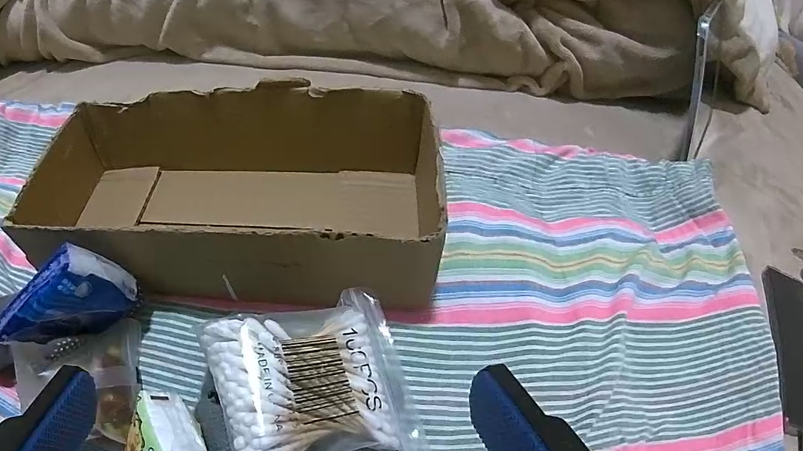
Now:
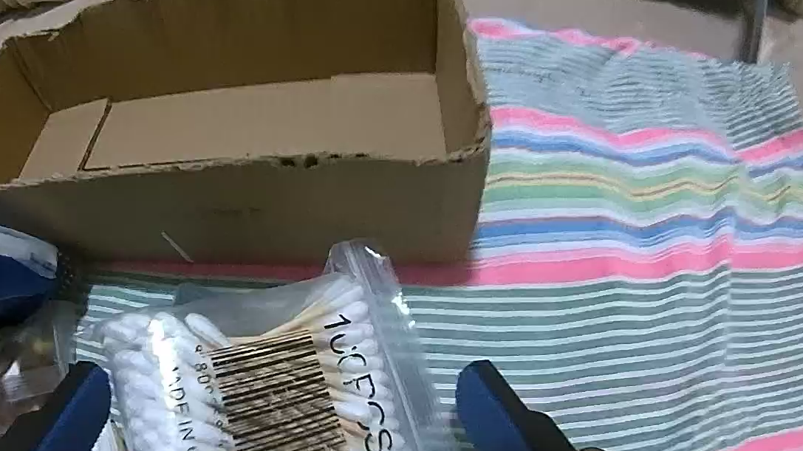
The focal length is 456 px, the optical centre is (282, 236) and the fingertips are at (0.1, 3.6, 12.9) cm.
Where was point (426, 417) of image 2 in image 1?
[401, 406]
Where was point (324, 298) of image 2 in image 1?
[339, 320]
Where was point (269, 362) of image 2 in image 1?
[312, 350]
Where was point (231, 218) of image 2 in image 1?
[280, 268]
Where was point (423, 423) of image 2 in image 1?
[399, 409]
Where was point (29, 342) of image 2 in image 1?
[105, 347]
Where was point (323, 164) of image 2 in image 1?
[346, 238]
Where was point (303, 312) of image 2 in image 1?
[327, 327]
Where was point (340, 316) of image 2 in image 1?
[351, 329]
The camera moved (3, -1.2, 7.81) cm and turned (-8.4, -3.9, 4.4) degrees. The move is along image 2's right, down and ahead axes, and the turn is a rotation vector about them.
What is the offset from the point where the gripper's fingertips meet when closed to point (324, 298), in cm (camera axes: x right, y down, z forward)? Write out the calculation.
Same point in image 1: (339, 320)
Lens distortion: small
With the camera's turn undone = (339, 320) rotated by (8.4, 3.9, -4.4) degrees = (373, 247)
Disparity in y = 247 - 298 = -51 px
Pixels from centre = 247 - 236 = 11 px
Depth = (focal length * move down - pixels from centre * move ahead) / disparity = (456 * (-1.2) - 11 * 7.81) / (-51) = (-547.2 - 85.91) / (-51) = -633.11 / (-51) = 12.4 cm
Right of the camera = (x - centre x) * depth / focal length = (324 - 282) * 12.4 / 456 = 1.1 cm
Down from the camera = (y - centre y) * depth / focal length = (298 - 236) * 12.4 / 456 = 1.7 cm
From the fingertips = (right, down, depth) - fingertips = (1.1, 1.7, 12.4) - (0.1, 3.6, 12.9) = (1.0, -1.9, -0.5) cm
Between the fingers? no
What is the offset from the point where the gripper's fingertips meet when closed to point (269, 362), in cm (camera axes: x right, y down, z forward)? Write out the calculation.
Same point in image 1: (312, 350)
Lens distortion: small
With the camera's turn undone = (312, 350) rotated by (8.4, 3.9, -4.4) degrees = (348, 278)
Disparity in y = 278 - 362 = -84 px
Pixels from centre = 278 - 236 = 42 px
Depth = (focal length * move down - pixels from centre * move ahead) / disparity = (456 * (-1.2) - 42 * 7.81) / (-84) = (-547.2 - 328.02) / (-84) = -875.22 / (-84) = 10.4 cm
Right of the camera = (x - centre x) * depth / focal length = (269 - 282) * 10.4 / 456 = -0.3 cm
Down from the camera = (y - centre y) * depth / focal length = (362 - 236) * 10.4 / 456 = 2.9 cm
From the fingertips = (right, down, depth) - fingertips = (-0.3, 2.9, 10.4) - (0.1, 3.6, 12.9) = (-0.4, -0.7, -2.5) cm
Between the fingers? maybe
